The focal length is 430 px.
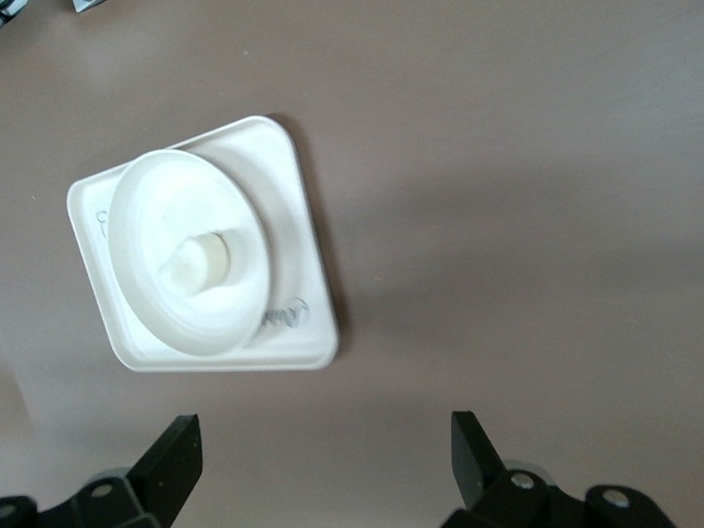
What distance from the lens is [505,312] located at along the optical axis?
30.4cm

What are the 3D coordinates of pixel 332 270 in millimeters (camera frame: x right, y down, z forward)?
(-18, 4, 357)

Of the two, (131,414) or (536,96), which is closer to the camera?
(536,96)

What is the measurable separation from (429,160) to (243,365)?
0.267 meters

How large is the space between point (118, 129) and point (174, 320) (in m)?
0.202

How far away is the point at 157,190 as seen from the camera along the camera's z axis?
413 millimetres

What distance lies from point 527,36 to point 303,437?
380 millimetres

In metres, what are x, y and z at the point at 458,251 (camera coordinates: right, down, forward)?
(0.075, -0.010, 0.308)

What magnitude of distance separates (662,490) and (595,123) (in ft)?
0.816

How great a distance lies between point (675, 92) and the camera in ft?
0.770

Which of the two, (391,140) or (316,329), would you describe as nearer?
(391,140)

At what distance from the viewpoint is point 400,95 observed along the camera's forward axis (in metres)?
0.299

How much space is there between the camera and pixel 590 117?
0.835ft

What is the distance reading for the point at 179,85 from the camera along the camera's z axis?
1.234 feet

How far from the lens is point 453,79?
0.924 ft

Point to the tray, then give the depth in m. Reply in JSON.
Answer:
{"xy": [300, 220], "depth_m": 0.353}

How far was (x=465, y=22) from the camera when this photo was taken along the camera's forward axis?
0.887ft

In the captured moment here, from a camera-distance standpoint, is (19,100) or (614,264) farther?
(19,100)
